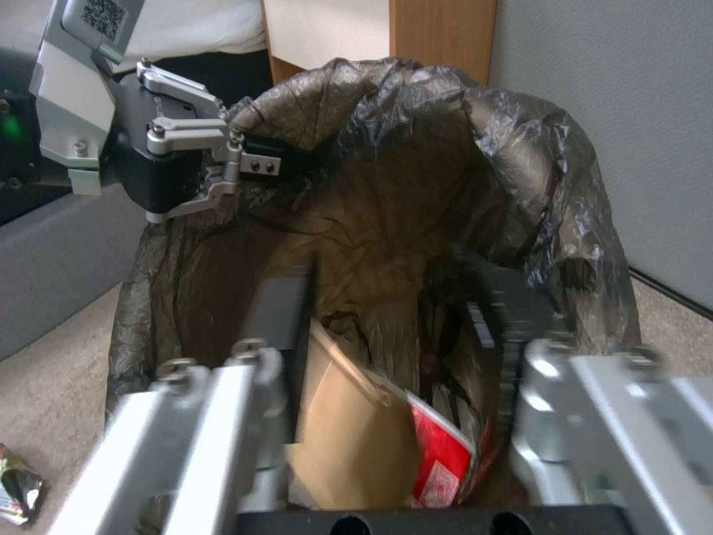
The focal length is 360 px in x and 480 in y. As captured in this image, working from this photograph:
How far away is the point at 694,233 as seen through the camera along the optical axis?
0.604m

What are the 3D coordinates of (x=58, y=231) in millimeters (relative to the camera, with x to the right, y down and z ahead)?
(-577, -53, 686)

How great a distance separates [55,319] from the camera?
0.736 metres

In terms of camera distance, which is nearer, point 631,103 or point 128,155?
point 128,155

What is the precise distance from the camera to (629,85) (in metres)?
0.595

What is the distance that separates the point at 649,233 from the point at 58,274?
113.5 cm

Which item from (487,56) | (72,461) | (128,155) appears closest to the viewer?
(128,155)

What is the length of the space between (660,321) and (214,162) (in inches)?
29.50

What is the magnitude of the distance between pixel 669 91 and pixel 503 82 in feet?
0.925

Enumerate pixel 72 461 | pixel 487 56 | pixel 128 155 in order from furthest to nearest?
pixel 487 56 > pixel 72 461 > pixel 128 155

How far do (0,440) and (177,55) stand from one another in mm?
582

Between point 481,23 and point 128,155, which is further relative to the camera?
point 481,23

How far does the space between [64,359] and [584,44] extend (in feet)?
3.467

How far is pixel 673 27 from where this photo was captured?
20.80 inches

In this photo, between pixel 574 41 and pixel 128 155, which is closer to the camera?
pixel 128 155

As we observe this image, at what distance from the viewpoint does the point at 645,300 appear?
0.659m

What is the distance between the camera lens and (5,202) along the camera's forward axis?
2.077 feet

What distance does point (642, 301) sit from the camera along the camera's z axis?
26.00 inches

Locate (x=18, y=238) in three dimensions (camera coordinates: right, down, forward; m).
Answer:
(-0.616, -0.041, 0.648)

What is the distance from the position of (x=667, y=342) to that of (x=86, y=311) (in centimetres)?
111.7

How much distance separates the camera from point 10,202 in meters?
0.636

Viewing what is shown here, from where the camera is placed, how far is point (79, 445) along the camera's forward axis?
0.583m

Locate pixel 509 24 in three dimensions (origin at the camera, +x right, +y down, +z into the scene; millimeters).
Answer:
(296, -360, 705)
